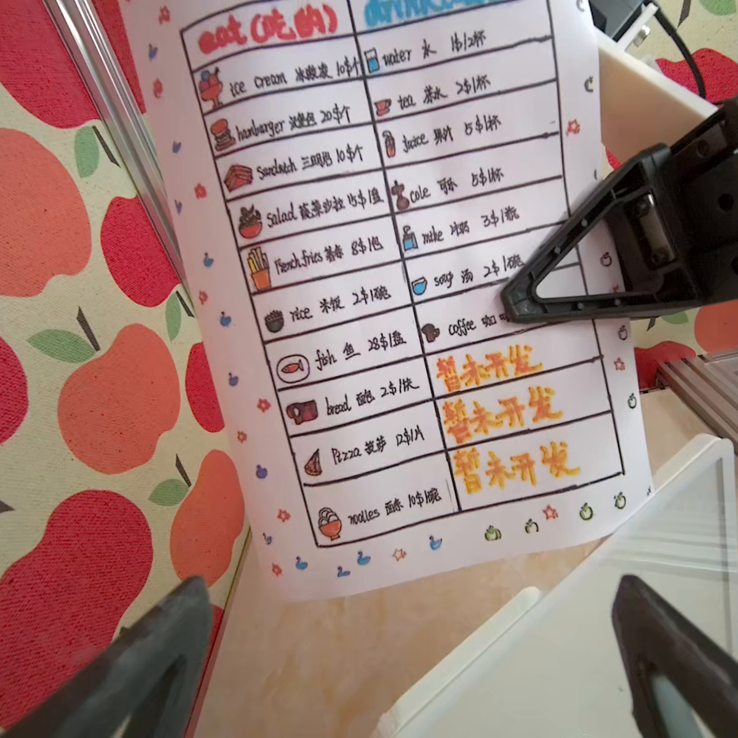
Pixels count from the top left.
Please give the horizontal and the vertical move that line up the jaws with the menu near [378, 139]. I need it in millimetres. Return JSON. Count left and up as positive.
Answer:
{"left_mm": 14, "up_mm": 88}
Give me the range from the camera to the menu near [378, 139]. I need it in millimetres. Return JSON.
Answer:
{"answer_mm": 172}
